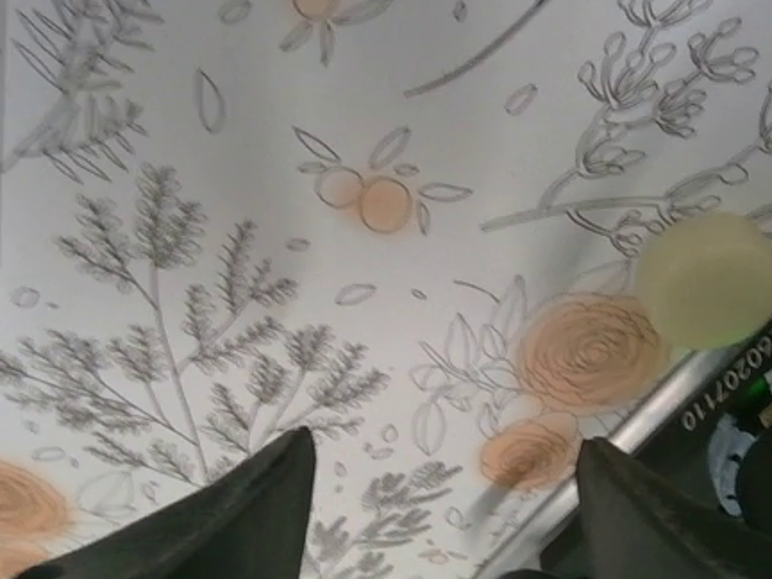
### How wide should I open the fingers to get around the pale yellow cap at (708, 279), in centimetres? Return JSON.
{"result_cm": 2.9}

